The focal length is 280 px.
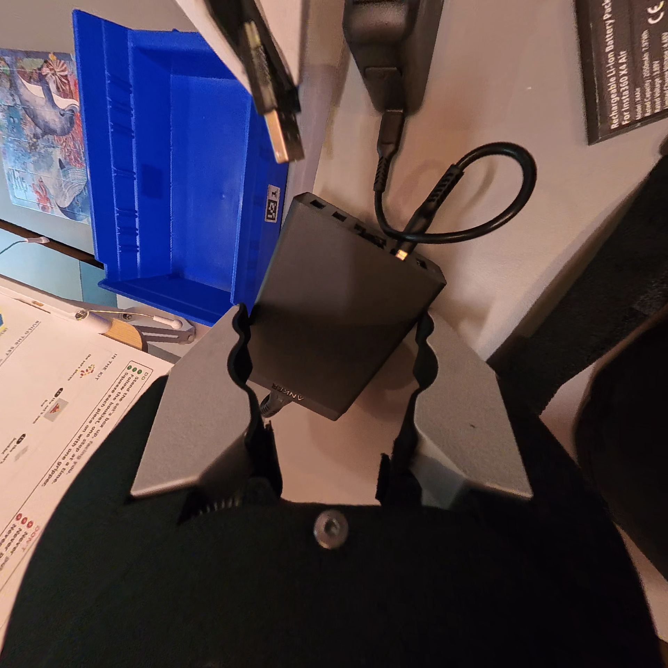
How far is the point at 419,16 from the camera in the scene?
3.33 inches

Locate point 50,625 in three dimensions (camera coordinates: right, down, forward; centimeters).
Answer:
(-4.3, 4.4, 4.2)

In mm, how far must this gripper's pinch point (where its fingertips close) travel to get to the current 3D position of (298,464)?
135

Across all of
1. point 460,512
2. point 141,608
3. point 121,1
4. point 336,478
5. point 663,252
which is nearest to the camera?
point 141,608

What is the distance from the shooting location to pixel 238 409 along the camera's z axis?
7.6cm

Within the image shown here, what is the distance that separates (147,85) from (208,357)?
0.439 metres

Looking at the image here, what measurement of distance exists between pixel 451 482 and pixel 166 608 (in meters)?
0.055

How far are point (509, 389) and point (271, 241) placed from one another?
0.332m

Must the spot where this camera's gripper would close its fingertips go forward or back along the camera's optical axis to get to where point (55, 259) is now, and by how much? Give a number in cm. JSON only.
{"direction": "forward", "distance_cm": 39.7}

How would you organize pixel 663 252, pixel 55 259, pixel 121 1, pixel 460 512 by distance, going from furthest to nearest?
1. pixel 55 259
2. pixel 121 1
3. pixel 663 252
4. pixel 460 512

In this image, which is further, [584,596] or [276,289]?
[276,289]

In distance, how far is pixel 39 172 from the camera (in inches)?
18.40

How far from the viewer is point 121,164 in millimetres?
346

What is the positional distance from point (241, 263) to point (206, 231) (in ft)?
0.513

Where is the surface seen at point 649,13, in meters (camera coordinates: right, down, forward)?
(0.103, -0.105, 0.091)

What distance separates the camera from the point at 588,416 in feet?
0.440

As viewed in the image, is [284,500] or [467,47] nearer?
[467,47]

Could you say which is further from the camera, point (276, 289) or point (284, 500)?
point (284, 500)

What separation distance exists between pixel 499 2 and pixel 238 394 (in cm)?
17.6

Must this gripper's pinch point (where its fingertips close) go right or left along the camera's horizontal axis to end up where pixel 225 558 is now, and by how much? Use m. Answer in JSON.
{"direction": "left", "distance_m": 0.018}

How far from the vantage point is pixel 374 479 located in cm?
19.7

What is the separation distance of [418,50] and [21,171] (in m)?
0.709

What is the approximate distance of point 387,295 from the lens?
11.8cm

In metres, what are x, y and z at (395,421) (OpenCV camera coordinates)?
(0.039, 0.056, 0.179)

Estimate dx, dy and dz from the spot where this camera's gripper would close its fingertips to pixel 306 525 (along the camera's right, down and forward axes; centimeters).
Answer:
(-0.5, 4.9, -10.2)

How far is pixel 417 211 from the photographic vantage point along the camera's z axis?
111 millimetres

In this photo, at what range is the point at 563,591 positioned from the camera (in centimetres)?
4.5
